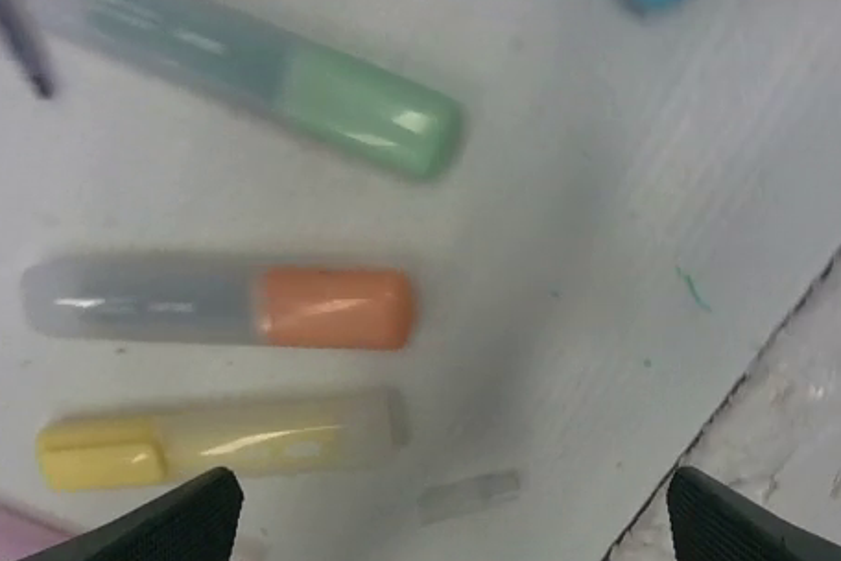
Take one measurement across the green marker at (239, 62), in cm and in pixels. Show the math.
Actual size: about 2.3 cm
Opposite edges: (224, 101), (257, 19)
Size in the image = sqrt((257 - 224)^2 + (101 - 19)^2) = 88 px
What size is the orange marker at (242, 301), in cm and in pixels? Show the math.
Actual size: about 12.0 cm
Opposite edges: (22, 293), (413, 308)
Size in the image = sqrt((413 - 22)^2 + (308 - 293)^2) = 391 px
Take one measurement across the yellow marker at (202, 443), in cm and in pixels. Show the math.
Actual size: about 11.4 cm
Opposite edges: (39, 456), (392, 428)
Size in the image = sqrt((392 - 39)^2 + (456 - 428)^2) = 354 px
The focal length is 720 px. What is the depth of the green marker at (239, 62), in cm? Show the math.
Distance = focal length * actual size / size in the image = 720 * 2.3 / 88 = 18.8 cm
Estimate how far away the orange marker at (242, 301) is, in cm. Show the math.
Distance = focal length * actual size / size in the image = 720 * 12.0 / 391 = 22.1 cm
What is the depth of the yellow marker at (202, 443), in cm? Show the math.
Distance = focal length * actual size / size in the image = 720 * 11.4 / 354 = 23.2 cm
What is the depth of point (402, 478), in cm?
24.3
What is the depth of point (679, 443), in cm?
23.5
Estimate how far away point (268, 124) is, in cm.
20.4
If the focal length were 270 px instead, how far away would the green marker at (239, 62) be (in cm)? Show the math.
Distance = focal length * actual size / size in the image = 270 * 2.3 / 88 = 7.1 cm
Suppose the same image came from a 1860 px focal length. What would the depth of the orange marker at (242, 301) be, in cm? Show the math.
Distance = focal length * actual size / size in the image = 1860 * 12.0 / 391 = 57.1 cm
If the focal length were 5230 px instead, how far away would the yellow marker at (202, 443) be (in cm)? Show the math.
Distance = focal length * actual size / size in the image = 5230 * 11.4 / 354 = 168.4 cm
